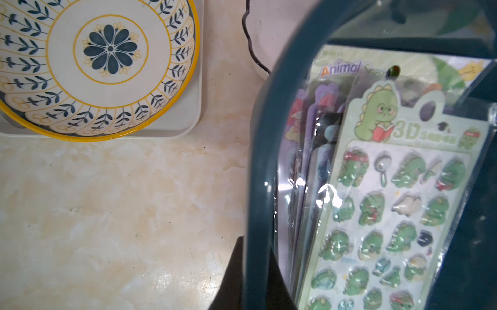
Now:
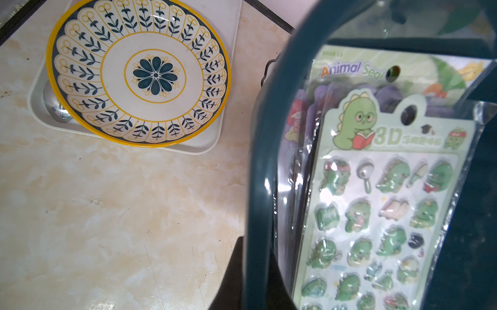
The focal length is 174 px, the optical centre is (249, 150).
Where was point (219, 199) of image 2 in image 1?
[214, 189]
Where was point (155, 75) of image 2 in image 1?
[110, 49]
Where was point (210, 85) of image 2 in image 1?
[179, 46]
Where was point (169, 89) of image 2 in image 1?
[129, 63]
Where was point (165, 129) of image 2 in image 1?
[132, 113]
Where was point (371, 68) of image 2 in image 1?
moved
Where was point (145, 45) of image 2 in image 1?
[92, 13]
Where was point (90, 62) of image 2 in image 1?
[32, 50]
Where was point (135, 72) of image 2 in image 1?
[86, 51]
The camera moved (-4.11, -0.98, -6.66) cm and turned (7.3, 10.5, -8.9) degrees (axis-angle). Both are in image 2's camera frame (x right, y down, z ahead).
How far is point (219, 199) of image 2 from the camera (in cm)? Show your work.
In image 1: (214, 189)
Lens distortion: small
Without the rotation = (214, 189) rotated by (-7.3, -10.5, 8.9) degrees = (169, 207)
Shift in x = 169 - 219 = -50 px
Pixels from centre = 169 - 249 = -80 px
Depth = (focal length * move right - pixels from centre * move ahead) / shift = (174 * (-4.11) - (-80) * (-6.66)) / (-50) = (-715.14 - 532.8) / (-50) = -1247.94 / (-50) = 25.0 cm
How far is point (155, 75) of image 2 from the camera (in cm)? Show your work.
In image 1: (110, 49)
Lens distortion: small, but non-square pixels can throw off triangulation
Depth by eye: about 24.5 cm
